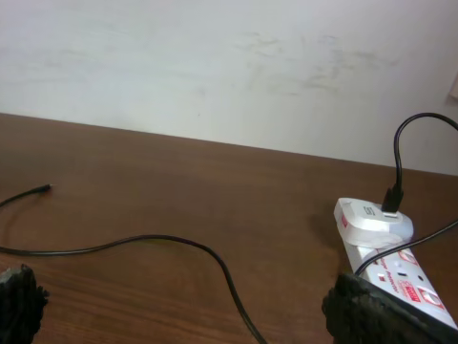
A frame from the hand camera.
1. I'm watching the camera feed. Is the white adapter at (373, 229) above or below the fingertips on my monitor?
above
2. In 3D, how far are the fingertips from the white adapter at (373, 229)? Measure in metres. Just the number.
0.306
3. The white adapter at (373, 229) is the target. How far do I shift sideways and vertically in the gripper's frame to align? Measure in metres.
right 0.196, down 0.121
